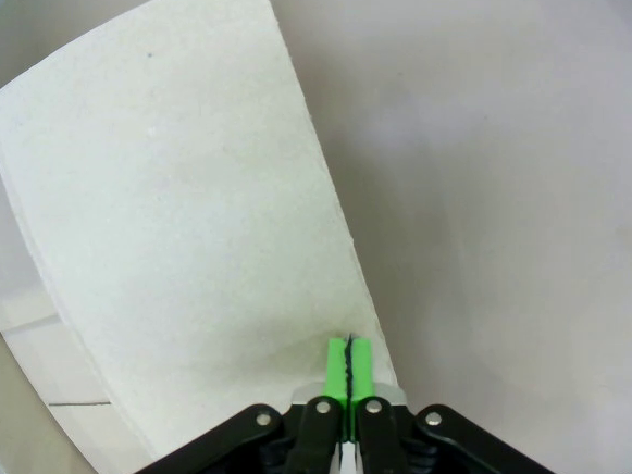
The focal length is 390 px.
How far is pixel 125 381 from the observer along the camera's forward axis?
0.489ft

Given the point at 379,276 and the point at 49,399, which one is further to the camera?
the point at 49,399

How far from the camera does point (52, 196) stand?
0.126m

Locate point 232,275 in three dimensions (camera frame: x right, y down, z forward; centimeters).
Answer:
(-3.0, 1.4, 13.8)

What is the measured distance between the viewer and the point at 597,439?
0.776 feet

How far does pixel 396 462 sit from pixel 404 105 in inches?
6.50

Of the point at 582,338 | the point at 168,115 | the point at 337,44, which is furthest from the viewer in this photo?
the point at 582,338

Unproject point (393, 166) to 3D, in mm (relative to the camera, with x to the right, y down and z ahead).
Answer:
(40, -37, 200)

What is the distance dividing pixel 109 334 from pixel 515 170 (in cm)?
21.3

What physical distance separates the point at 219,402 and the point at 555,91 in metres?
0.228

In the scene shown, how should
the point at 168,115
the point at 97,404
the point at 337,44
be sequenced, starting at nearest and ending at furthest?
1. the point at 168,115
2. the point at 337,44
3. the point at 97,404

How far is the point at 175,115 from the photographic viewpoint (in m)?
0.122

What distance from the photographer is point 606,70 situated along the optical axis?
0.528 ft

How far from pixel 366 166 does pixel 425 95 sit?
49 mm

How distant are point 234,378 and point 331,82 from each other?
150mm

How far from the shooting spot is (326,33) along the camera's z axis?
0.598 feet

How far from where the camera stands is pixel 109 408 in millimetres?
294

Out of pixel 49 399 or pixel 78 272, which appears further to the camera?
pixel 49 399

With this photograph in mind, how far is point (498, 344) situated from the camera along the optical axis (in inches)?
8.75

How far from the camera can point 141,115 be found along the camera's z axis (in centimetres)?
12.1

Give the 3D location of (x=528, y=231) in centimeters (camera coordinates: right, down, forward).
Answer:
(12.0, -0.4, 19.8)

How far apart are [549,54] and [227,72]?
16.6 centimetres

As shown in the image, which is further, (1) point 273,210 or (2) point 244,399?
(2) point 244,399
